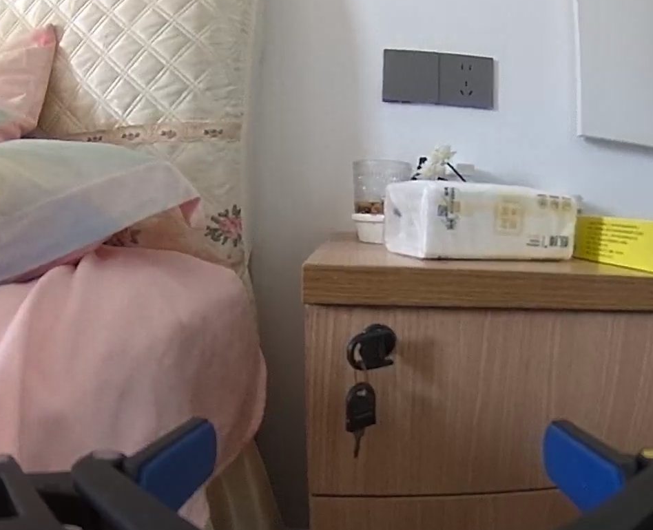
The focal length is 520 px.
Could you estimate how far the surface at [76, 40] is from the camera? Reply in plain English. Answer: The distance between the camera and the surface at [76, 40] comes out to 0.606 m.
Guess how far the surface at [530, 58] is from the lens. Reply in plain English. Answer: The surface at [530, 58] has a depth from the camera of 0.698 m.
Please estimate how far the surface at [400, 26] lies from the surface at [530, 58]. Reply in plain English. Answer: The surface at [400, 26] and the surface at [530, 58] sit about 0.205 m from each other.
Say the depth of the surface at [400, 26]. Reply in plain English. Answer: In this image, the depth of the surface at [400, 26] is roughly 0.706 m.
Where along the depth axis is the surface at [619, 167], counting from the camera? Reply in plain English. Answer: The distance between the lens and the surface at [619, 167] is 0.705 m.
